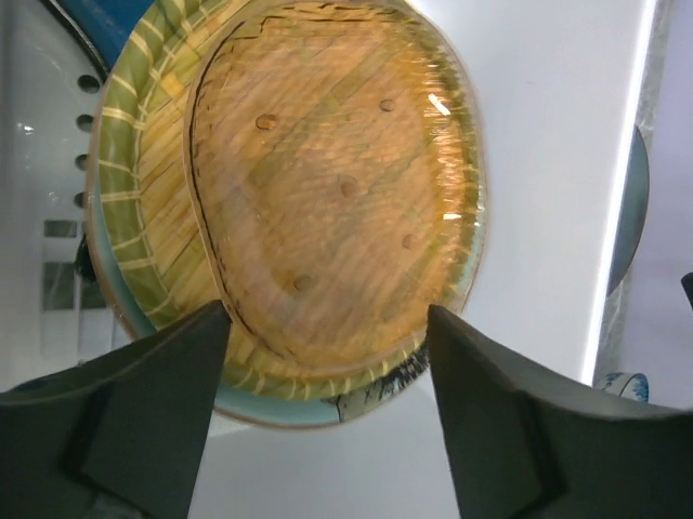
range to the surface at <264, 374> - 16.7 cm
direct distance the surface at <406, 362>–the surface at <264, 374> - 8.0 cm
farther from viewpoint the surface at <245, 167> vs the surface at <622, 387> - the surface at <622, 387>
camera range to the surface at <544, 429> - 6.2 cm
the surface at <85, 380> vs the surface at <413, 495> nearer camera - the surface at <85, 380>
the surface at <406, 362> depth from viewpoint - 21.5 cm
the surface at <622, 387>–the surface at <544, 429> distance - 60.5 cm
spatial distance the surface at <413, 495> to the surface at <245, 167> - 19.7 cm
